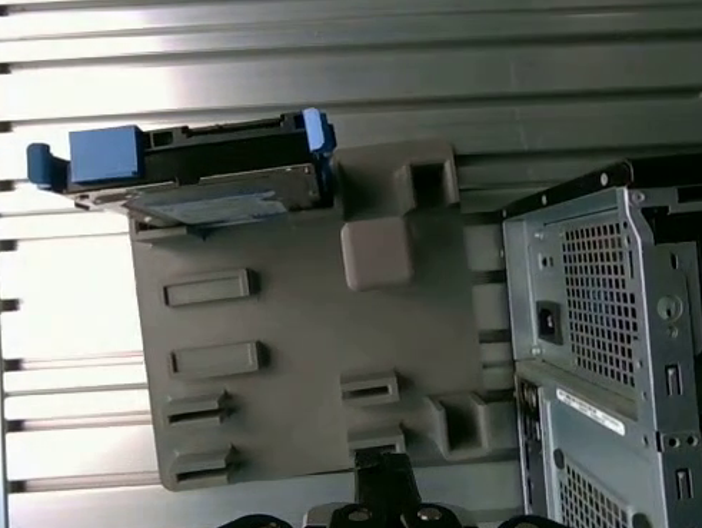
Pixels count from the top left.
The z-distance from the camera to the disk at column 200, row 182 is 8.8 in.
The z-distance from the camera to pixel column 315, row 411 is 14.5 in.
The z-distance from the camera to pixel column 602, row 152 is 15.0 in.
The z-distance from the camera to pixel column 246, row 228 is 14.5 in.
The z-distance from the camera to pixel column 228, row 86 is 14.8 in.
